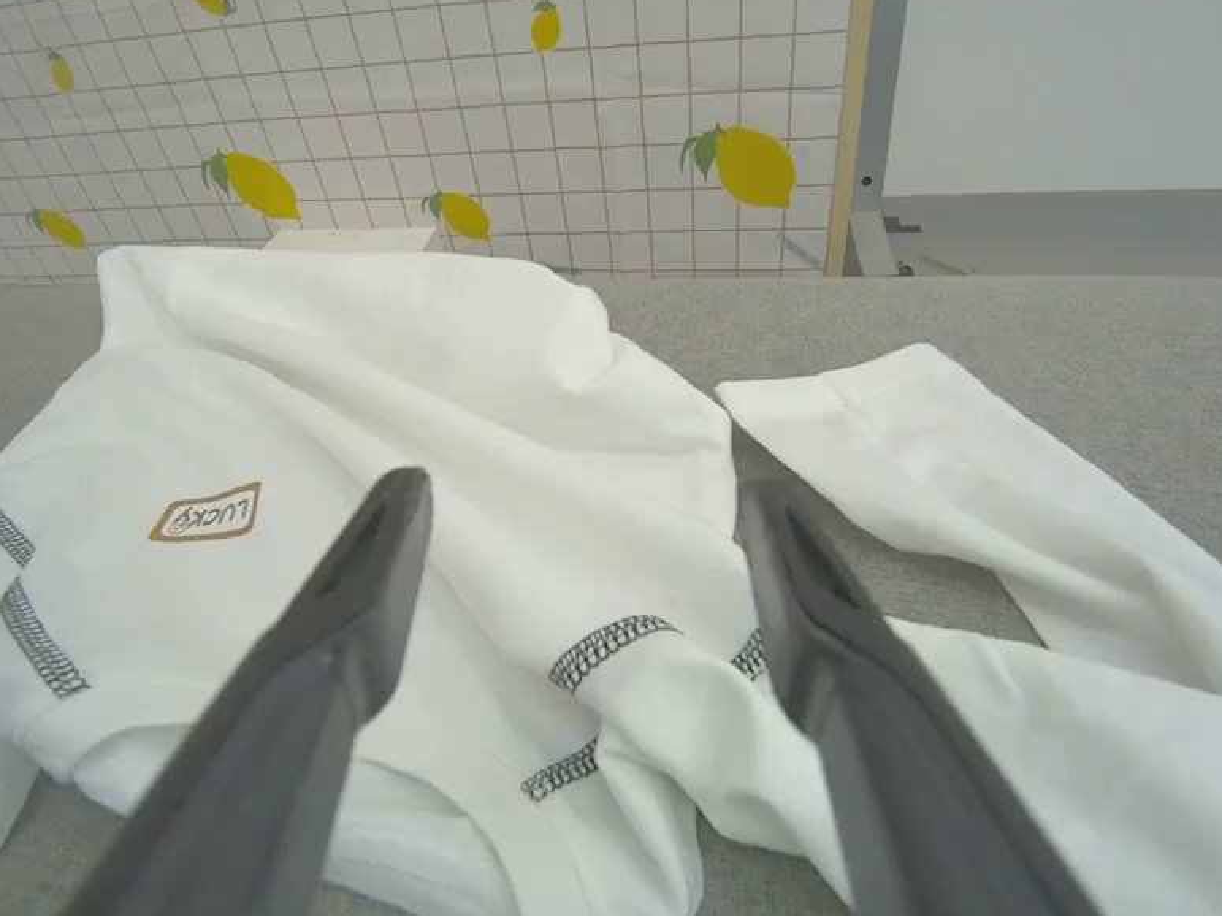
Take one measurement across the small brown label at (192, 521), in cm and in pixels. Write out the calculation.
Real size ≈ 4.1 cm
Endpoints: (151, 532), (257, 506)
Size in the image = √((257 - 151)² + (532 - 506)²) = 109 px
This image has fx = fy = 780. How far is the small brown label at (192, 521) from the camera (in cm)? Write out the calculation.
Distance from the camera = focal length × real size / size in the image = 780 × 4.1 / 109 = 29.3 cm
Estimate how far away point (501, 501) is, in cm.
25.2
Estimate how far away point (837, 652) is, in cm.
7.9
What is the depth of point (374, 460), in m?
0.273
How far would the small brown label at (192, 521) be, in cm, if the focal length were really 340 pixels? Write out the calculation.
Distance from the camera = focal length × real size / size in the image = 340 × 4.1 / 109 = 12.8 cm
